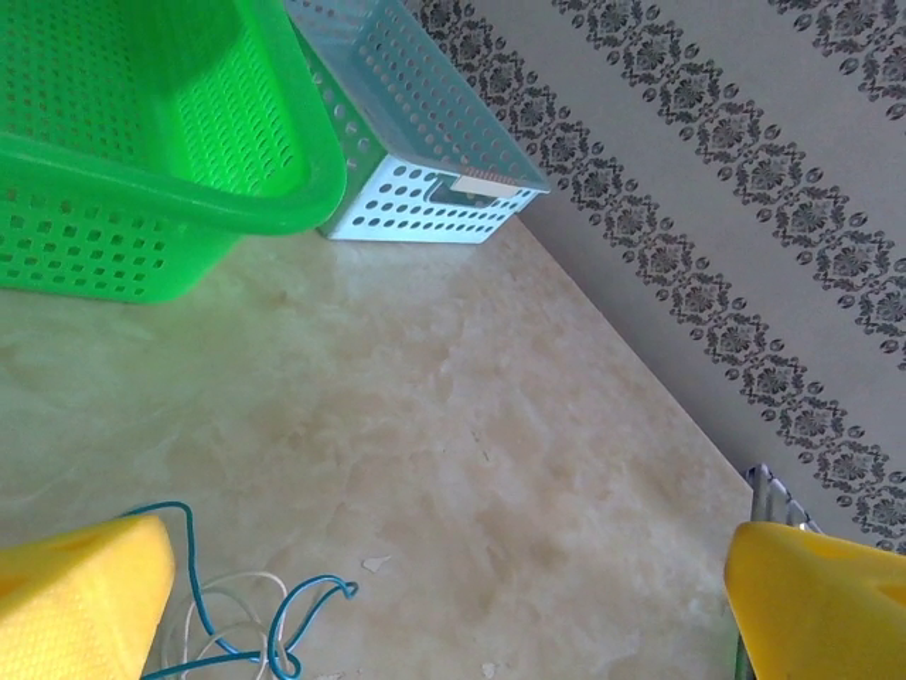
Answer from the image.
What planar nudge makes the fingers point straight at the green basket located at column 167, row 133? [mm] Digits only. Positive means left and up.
[166, 41]
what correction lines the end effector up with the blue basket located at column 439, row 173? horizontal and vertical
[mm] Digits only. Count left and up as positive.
[6, 13]
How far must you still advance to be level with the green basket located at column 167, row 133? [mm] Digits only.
277
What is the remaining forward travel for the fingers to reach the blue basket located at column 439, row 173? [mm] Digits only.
303
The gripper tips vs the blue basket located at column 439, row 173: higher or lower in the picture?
lower
